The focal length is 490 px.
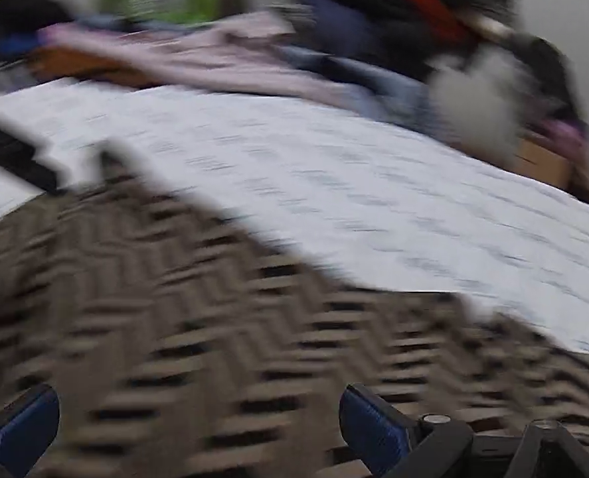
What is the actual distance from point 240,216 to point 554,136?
184.6 centimetres

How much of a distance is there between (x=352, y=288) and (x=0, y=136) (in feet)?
0.715

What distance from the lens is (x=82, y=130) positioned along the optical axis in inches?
20.60

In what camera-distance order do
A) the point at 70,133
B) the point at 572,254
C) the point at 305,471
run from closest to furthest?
the point at 305,471, the point at 572,254, the point at 70,133

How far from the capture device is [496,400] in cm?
24.0

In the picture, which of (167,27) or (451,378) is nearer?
(451,378)

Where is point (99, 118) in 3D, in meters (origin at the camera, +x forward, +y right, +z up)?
(0.561, -0.233, 0.152)

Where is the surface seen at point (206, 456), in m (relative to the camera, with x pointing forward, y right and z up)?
(0.187, -0.034, -0.089)

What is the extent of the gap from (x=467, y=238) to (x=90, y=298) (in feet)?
1.046

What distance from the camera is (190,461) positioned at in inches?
7.27

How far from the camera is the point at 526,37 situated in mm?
1963

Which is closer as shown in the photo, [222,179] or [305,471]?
[305,471]

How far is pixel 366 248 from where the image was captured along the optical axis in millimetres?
384

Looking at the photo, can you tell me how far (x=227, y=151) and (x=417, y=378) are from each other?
338 millimetres

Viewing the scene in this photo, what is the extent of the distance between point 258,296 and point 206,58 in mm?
605

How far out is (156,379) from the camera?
211 millimetres

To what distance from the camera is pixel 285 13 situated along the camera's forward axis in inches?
69.61

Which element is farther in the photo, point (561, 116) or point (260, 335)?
point (561, 116)

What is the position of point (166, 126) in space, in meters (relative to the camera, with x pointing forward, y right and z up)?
(0.560, -0.147, 0.134)

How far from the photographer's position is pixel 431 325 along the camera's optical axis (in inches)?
11.48

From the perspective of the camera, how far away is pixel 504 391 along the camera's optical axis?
9.67 inches

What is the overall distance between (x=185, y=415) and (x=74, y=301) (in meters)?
0.098

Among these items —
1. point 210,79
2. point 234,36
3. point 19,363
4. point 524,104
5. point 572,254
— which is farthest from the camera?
point 524,104
